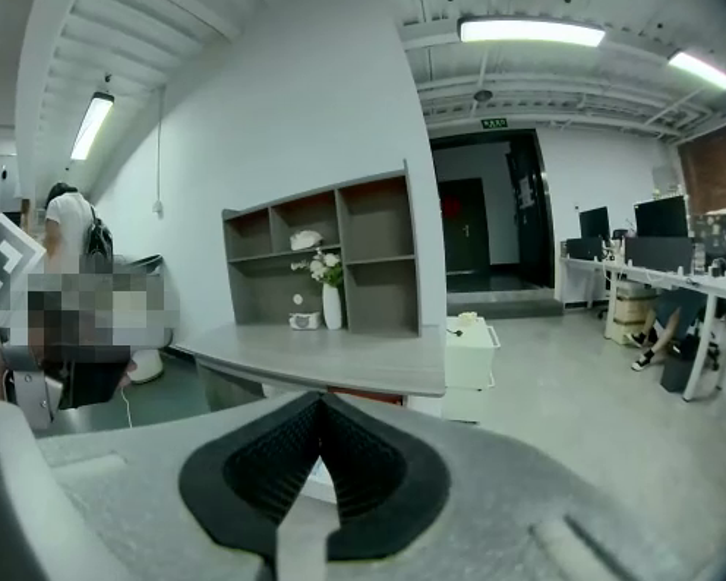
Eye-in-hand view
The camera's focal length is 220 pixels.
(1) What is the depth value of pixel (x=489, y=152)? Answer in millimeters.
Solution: 3280 millimeters or so.
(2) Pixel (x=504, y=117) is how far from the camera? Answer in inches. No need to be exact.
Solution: It's about 86 inches away.
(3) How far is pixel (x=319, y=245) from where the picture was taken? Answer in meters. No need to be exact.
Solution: It's about 0.88 meters away.
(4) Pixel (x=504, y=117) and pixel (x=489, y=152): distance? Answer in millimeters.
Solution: ~1182 millimeters
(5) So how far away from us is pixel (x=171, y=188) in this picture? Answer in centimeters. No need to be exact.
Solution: Depth: 119 centimeters.
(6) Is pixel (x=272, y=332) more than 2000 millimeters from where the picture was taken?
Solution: No.
